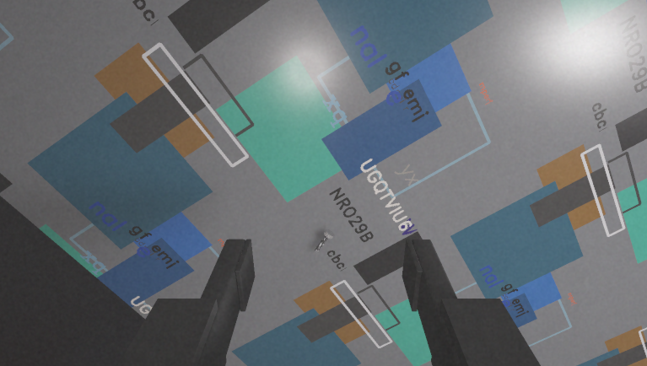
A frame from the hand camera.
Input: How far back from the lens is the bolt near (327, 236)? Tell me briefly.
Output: Depth: 25.1 centimetres.
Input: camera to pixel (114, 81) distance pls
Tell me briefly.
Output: Close to 20.8 centimetres.
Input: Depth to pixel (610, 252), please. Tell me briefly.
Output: The camera is 27.9 centimetres from pixel (610, 252).
